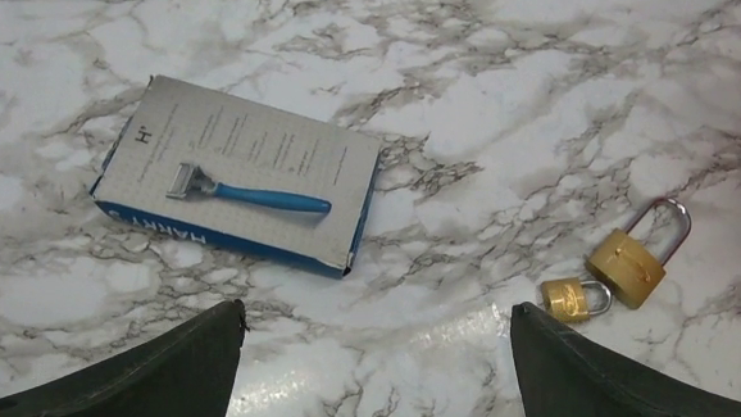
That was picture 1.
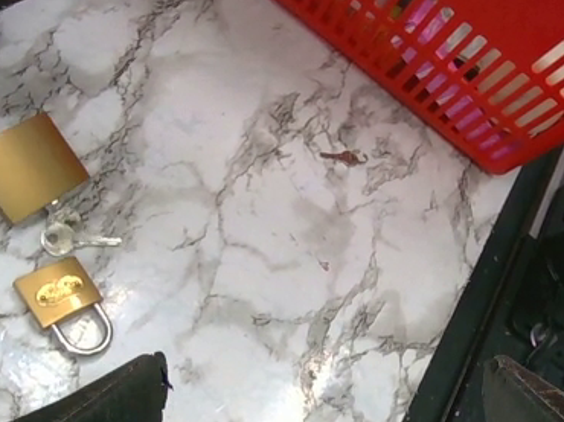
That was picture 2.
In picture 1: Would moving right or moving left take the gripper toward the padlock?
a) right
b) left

a

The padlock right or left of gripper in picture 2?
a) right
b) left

b

